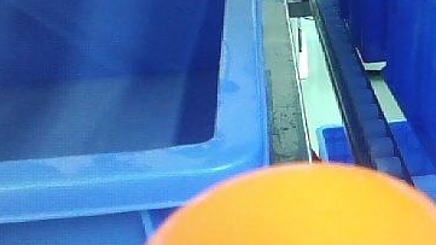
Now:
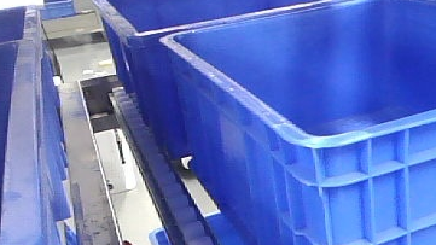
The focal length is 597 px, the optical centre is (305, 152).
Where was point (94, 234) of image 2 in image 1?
[282, 130]
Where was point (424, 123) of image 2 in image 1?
out of view
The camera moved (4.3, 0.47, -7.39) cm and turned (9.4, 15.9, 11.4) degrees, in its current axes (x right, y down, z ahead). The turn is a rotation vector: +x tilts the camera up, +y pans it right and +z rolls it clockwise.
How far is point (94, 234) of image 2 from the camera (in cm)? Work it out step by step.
Match in image 1: (282, 130)
Lens distortion: small
With the camera's turn undone = (282, 130) rotated by (-9.4, -15.9, -11.4) degrees = (116, 252)
Shift in x = 116 − 94 = 22 px
Pixels from centre = 116 − 305 = -189 px
Depth = (focal length × move right − pixels from centre × move ahead) / shift = (597 × 4.3 − (-189) × (-7.39)) / 22 = (2567.1 − 1396.71) / 22 = 1170.39 / 22 = 53.2 cm
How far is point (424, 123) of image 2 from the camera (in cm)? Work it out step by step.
Match in image 1: out of view, so can't triangulate
Depth ≈ 35.9 cm
